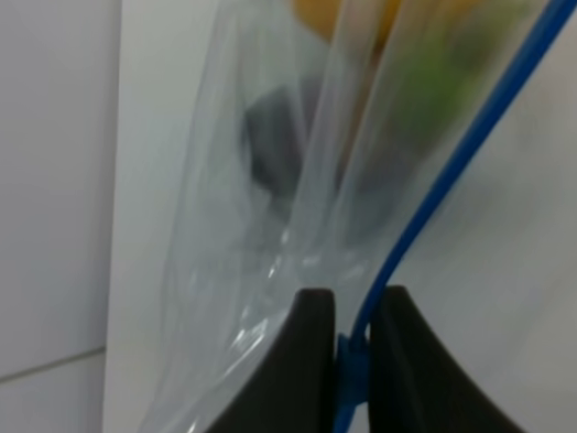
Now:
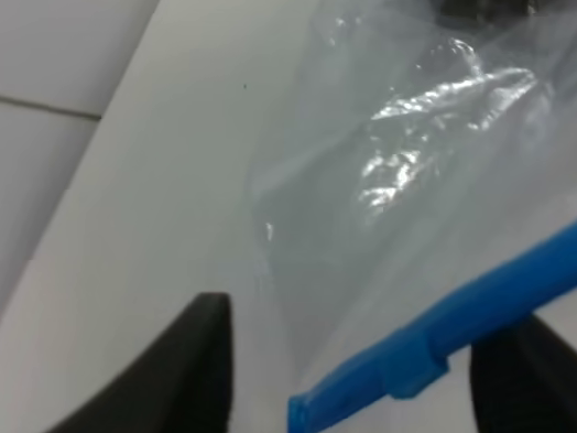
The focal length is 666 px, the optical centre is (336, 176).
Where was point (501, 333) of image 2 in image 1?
on the gripper
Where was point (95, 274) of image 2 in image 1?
out of view
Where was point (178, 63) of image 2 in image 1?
[134, 303]
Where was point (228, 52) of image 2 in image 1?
[165, 284]
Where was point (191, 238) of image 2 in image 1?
out of view
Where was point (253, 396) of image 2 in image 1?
out of view
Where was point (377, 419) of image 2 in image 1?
out of view
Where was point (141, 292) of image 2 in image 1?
out of view
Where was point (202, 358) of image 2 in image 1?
on the gripper
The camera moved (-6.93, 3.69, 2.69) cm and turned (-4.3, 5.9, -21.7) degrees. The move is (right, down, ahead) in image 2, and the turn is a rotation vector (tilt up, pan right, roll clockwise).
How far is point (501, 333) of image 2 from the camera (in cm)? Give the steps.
Match in image 1: it moves with the camera, so can't triangulate
Depth by eye ≈ 10.5 cm
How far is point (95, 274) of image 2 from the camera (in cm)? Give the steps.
Match in image 1: out of view, so can't triangulate
Depth by eye ≈ 27.8 cm
